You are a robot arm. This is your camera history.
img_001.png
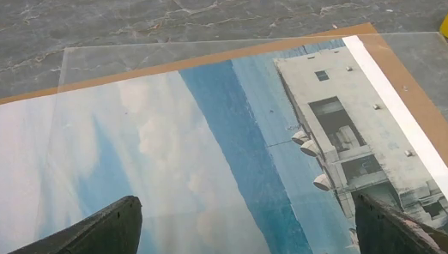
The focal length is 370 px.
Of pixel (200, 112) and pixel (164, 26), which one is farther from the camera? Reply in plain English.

Probably pixel (164, 26).

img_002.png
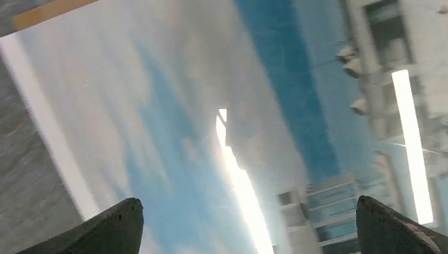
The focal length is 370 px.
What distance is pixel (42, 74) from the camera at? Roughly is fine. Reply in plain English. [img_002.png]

Maybe 26 cm.

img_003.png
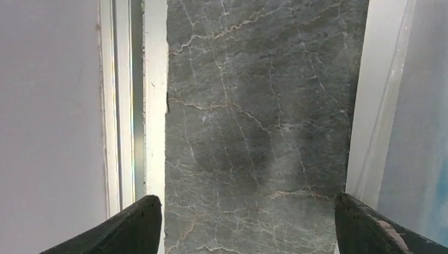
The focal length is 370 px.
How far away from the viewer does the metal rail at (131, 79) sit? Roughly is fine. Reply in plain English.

Approximately 20 cm.

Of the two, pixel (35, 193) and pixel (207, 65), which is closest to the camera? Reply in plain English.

Pretty sure it's pixel (207, 65).

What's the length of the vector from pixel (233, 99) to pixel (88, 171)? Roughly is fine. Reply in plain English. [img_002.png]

Straight line: 12 cm.

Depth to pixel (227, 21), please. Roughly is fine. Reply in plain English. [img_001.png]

Roughly 32 cm from the viewpoint.

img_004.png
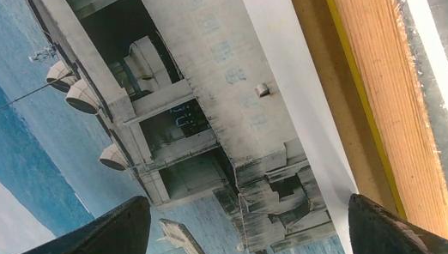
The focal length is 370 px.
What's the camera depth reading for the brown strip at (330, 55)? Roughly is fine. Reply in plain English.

It's 13 cm away.

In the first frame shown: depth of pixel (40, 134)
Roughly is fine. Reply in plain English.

Approximately 25 cm.

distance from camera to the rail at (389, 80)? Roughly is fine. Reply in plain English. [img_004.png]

12 cm, roughly.

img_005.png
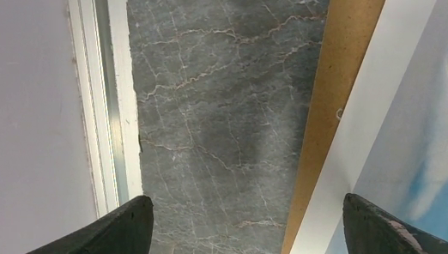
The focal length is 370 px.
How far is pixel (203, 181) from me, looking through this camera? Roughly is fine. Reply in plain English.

Its depth is about 18 cm.

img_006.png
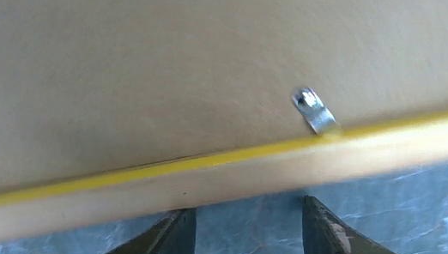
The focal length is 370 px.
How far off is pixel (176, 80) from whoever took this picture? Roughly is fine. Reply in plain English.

Estimated at 14 cm.

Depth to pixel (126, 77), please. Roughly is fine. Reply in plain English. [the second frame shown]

26 cm, roughly.

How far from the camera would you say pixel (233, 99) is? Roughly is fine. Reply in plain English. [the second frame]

Close to 25 cm.

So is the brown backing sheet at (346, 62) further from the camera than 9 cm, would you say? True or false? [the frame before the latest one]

true

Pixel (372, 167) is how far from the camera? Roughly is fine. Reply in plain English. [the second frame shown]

The camera is 25 cm from pixel (372, 167).

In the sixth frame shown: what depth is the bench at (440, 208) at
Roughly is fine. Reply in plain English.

The bench at (440, 208) sits about 15 cm away.

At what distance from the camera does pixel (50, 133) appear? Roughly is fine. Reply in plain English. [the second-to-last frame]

25 cm.

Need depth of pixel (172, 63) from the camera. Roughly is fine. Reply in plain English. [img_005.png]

It's 17 cm away.

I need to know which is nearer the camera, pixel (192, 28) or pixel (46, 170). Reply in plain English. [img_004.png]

Pixel (192, 28), I think.

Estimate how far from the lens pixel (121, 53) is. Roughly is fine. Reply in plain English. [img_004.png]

That's 14 cm.

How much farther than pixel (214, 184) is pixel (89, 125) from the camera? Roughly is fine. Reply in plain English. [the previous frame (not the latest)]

It's 10 cm deeper.

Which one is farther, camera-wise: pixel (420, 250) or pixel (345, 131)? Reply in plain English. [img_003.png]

My answer is pixel (345, 131).

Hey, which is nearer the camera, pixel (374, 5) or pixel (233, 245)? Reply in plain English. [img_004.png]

That would be pixel (374, 5).

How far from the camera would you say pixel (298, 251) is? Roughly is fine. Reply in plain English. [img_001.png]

Close to 20 cm.

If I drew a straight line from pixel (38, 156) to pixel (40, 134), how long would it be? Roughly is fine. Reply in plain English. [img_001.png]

2 cm or so.

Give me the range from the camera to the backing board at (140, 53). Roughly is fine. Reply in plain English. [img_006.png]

About 13 cm from the camera.

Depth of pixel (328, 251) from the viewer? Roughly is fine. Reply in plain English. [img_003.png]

The depth is 15 cm.

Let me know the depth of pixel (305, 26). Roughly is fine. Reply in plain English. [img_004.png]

13 cm or so.

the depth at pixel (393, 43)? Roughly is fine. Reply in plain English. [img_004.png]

Somewhere near 12 cm.

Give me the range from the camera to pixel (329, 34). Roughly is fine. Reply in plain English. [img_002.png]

24 cm, roughly.

